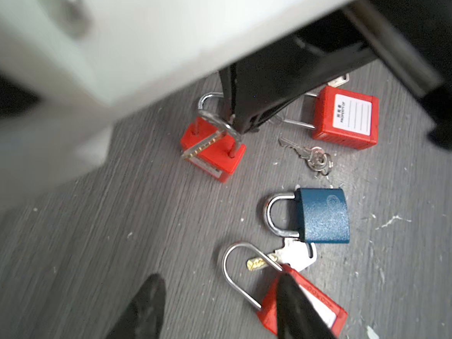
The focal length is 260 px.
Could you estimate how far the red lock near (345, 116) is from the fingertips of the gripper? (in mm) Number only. 165
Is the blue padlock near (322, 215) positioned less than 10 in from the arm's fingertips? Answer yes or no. yes
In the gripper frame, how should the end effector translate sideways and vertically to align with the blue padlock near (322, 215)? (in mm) right: 78, down: 42
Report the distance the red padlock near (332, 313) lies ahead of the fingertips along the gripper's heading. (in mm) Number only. 42
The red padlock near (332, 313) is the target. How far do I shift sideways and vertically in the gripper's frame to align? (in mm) right: 76, down: 82
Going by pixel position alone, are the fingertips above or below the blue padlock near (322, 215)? below
